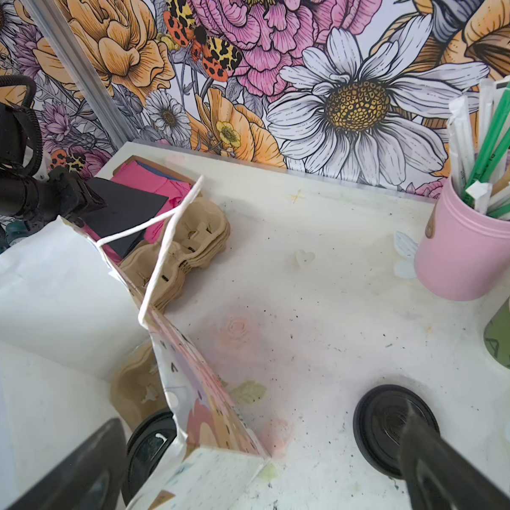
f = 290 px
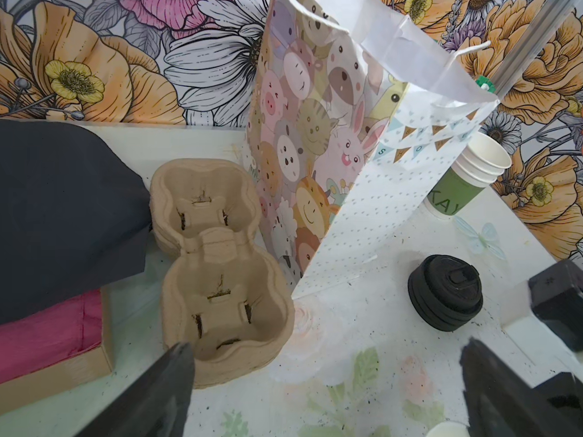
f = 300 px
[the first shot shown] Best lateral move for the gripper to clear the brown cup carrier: right.
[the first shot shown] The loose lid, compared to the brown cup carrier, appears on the right side in the image.
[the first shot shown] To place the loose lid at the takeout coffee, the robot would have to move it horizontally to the left in the image.
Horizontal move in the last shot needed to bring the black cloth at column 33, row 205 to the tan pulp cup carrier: right.
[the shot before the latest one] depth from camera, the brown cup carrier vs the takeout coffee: farther
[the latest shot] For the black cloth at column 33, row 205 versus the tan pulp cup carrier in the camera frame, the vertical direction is up.
